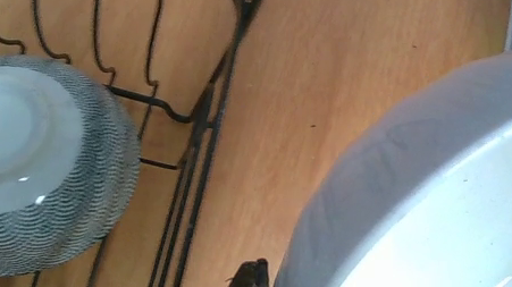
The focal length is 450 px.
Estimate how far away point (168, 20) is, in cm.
31.1
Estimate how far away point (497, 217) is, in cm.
10.7
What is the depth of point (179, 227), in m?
0.280
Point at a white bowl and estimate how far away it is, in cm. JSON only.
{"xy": [30, 146], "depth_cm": 19.0}
